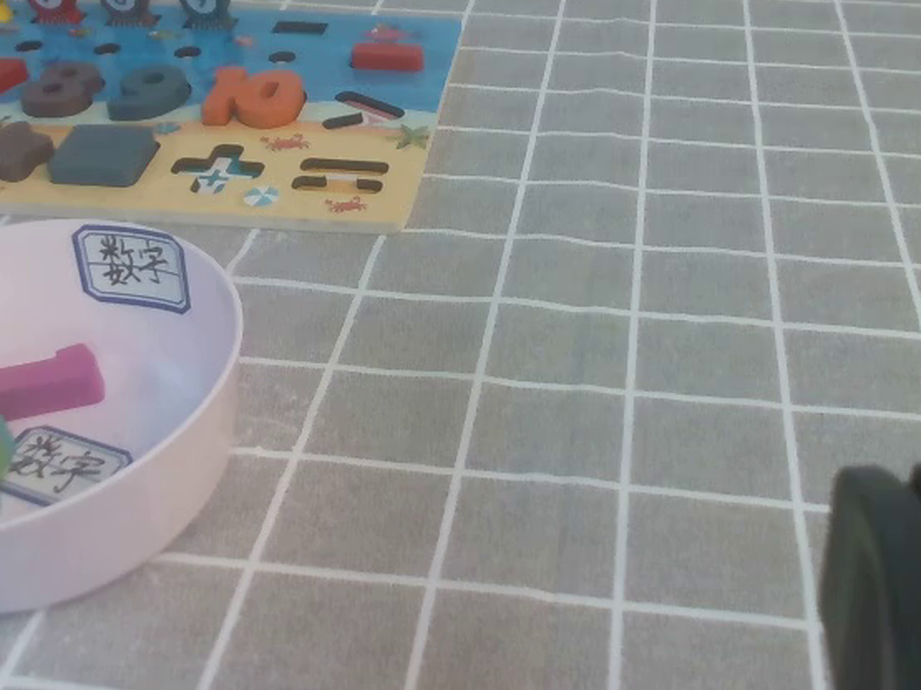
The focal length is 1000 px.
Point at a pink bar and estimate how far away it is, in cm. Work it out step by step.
Location: (60, 383)
Endpoints: (42, 361), (55, 409)
Span in the image = √((55 - 42)² + (409 - 361)²) = 50 px
Physical span ≈ 1.5 cm
Distance from the camera = focal length × physical span / span in the image = 1000 × 1.5 / 50 = 30.0 cm
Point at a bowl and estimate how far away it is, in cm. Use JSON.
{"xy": [87, 501], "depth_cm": 22.6}
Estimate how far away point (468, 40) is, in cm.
50.5
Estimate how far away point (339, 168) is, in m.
0.409
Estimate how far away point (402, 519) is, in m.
0.278
